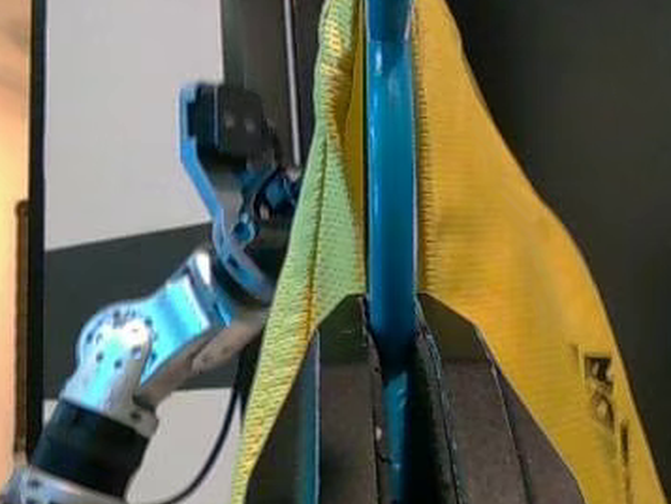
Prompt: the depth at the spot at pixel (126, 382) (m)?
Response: About 0.397 meters.

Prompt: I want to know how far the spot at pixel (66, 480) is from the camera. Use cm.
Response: About 38.2 centimeters.

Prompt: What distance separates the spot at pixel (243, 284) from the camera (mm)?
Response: About 395 millimeters.

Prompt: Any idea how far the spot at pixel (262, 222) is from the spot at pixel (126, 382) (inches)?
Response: About 4.3 inches.

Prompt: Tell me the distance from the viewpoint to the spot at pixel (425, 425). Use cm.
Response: About 8.2 centimeters.

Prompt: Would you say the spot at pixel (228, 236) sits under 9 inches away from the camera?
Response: No.

